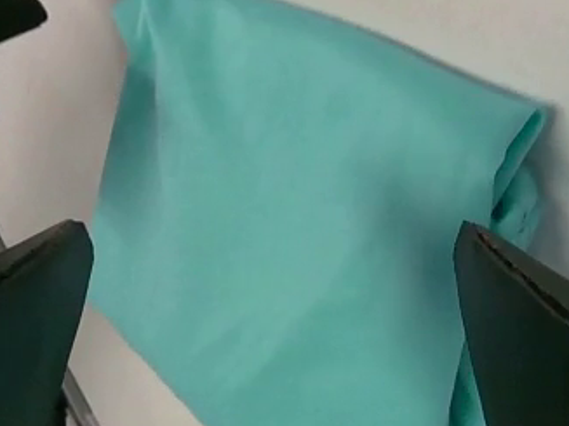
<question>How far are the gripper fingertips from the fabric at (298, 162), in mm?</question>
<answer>107mm</answer>
